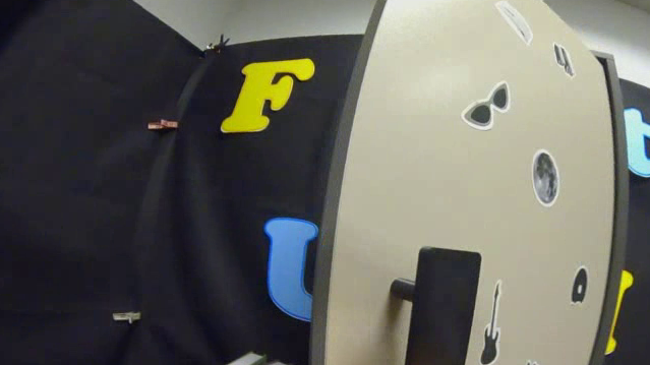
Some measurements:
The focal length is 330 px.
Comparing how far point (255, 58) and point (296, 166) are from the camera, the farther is point (255, 58).
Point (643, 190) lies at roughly 676mm from the camera.
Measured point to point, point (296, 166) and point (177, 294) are 635mm apart.
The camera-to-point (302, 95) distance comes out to 1027mm.
